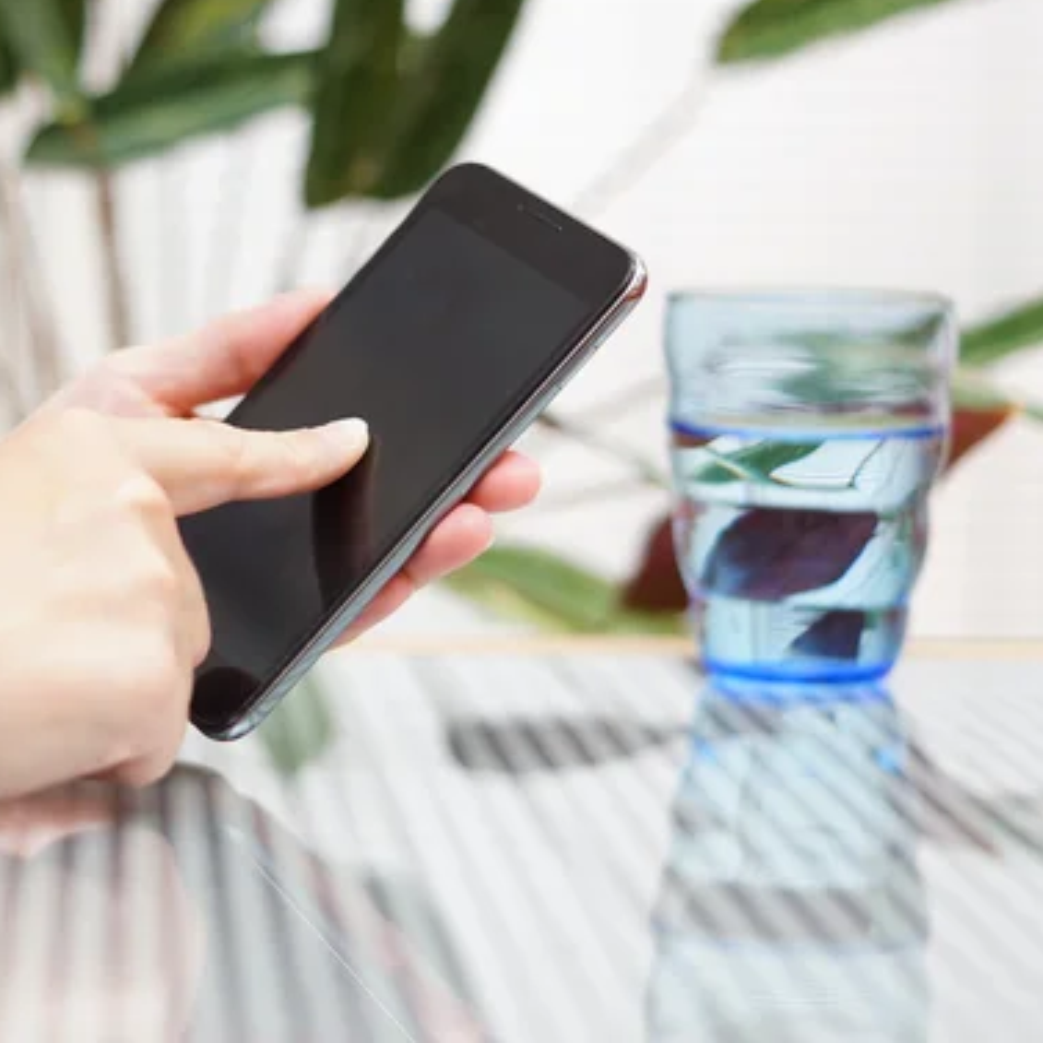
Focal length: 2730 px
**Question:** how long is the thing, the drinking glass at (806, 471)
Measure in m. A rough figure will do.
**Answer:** 0.10 m

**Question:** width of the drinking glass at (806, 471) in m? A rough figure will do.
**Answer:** 0.07 m

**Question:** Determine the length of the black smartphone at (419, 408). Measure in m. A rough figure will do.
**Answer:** 0.15 m

